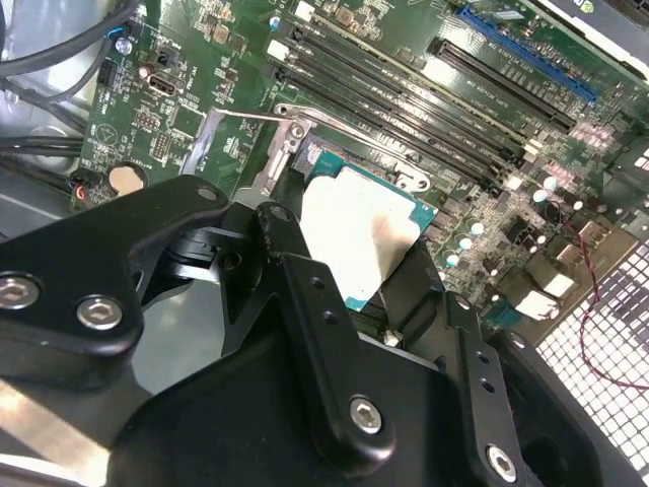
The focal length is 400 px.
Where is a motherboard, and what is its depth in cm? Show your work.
Pixel: (481, 106)
Endpoints: (114, 49), (604, 189)
Span in the image = sqrt((604 - 114)^2 + (189 - 49)^2) = 510 px
Actual span: about 29.8 cm
Distance = focal length * actual span / span in the image = 400 * 29.8 / 510 = 23.4 cm
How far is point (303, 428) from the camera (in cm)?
6.3
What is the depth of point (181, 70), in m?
0.216
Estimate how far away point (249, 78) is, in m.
0.218
